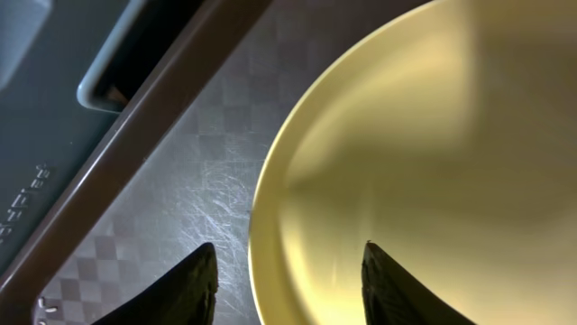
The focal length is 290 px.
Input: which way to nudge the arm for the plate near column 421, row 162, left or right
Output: Right
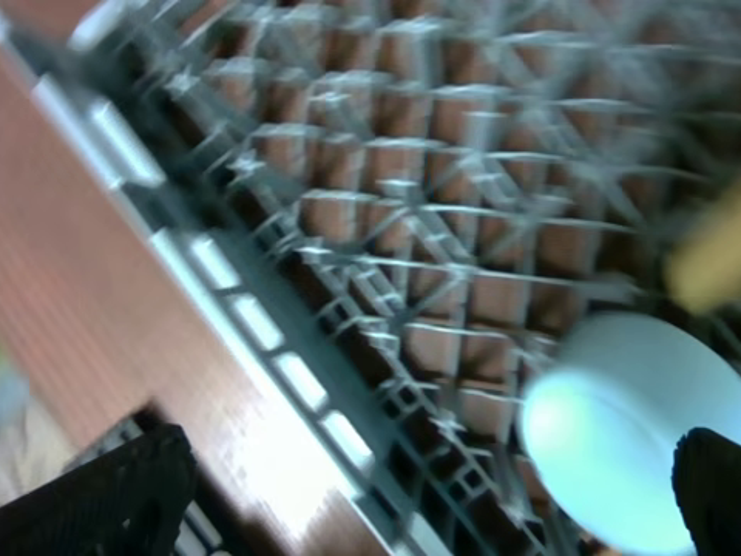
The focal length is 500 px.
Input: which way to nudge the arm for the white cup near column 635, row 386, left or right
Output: Right
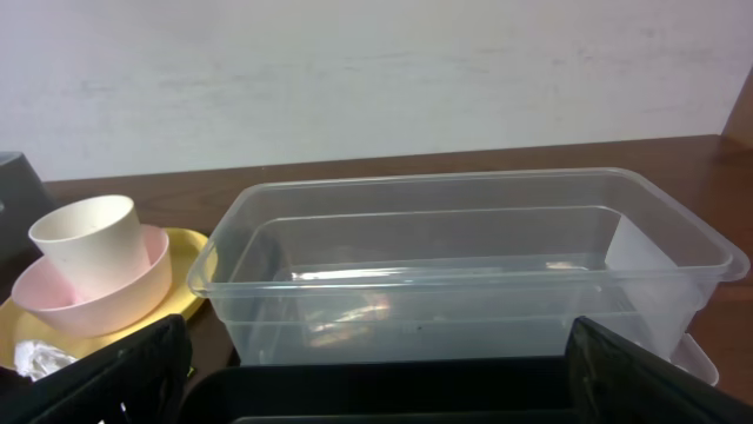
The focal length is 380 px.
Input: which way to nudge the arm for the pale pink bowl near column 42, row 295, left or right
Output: Left
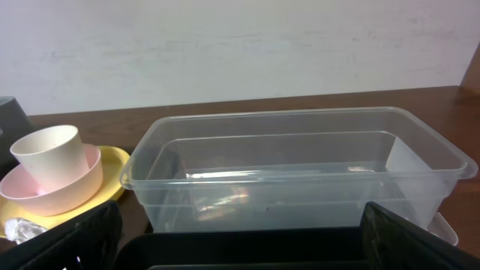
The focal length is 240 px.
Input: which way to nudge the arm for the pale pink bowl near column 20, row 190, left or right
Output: Left
